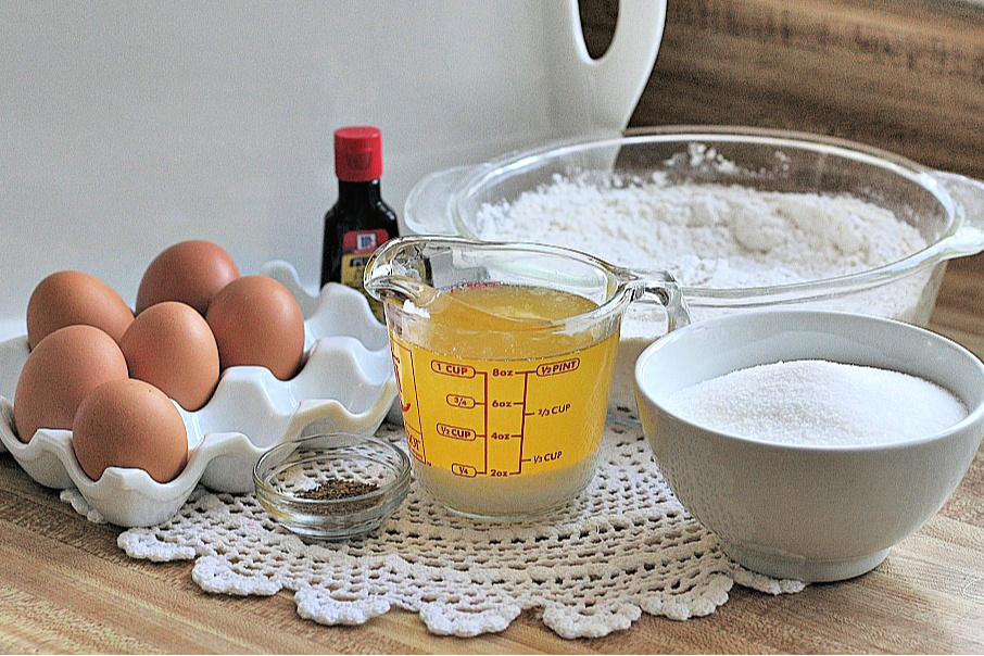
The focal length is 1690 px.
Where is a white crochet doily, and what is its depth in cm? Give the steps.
Pixel: (470, 559)
Edges: (63, 494), (802, 587)
Size in pixels = sqrt((802 - 63)^2 + (587 - 494)^2) = 745 px
Real size ≈ 26.2 cm
Depth = focal length * real size / size in pixels = 1690 * 26.2 / 745 = 59.4 cm
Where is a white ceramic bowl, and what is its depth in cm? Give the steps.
Pixel: (805, 479)
Edges: (642, 420), (968, 466)
Size in pixels = sqrt((968 - 642)^2 + (466 - 420)^2) = 329 px
Real size ≈ 10.9 cm
Depth = focal length * real size / size in pixels = 1690 * 10.9 / 329 = 56.0 cm
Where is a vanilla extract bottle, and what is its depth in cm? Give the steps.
Pixel: (356, 211)
Edges: (361, 126), (374, 313)
Size in pixels = sqrt((374 - 361)^2 + (313 - 126)^2) = 187 px
Real size ≈ 8.3 cm
Depth = focal length * real size / size in pixels = 1690 * 8.3 / 187 = 75.0 cm
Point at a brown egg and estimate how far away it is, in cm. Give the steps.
Pixel: (63, 377)
Edges: (15, 425), (108, 335)
Size in pixels = sqrt((108 - 15)^2 + (425 - 335)^2) = 129 px
Real size ≈ 4.8 cm
Depth = focal length * real size / size in pixels = 1690 * 4.8 / 129 = 62.9 cm
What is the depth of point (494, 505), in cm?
61.8
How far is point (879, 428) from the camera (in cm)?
55.9
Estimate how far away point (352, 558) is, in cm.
59.7
